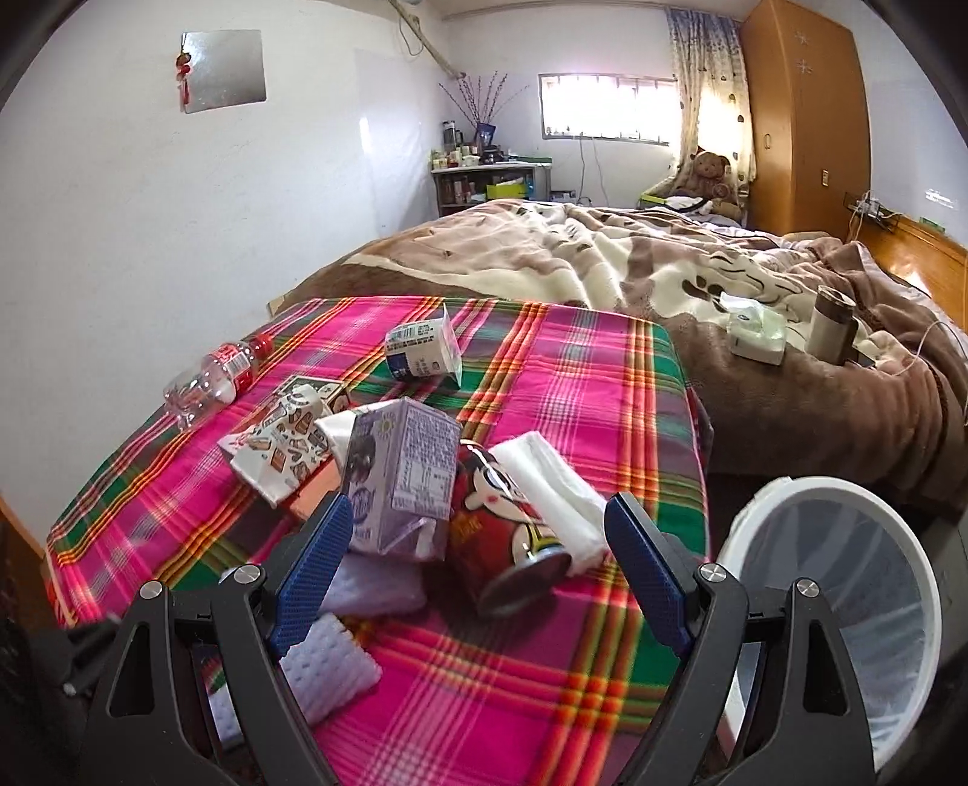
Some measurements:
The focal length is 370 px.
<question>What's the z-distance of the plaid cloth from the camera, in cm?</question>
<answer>12.8</answer>
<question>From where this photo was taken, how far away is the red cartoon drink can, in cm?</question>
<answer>14.5</answer>
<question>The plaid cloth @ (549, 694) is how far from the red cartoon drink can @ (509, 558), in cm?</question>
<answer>7.3</answer>
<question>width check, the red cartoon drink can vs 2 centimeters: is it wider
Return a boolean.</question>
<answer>true</answer>
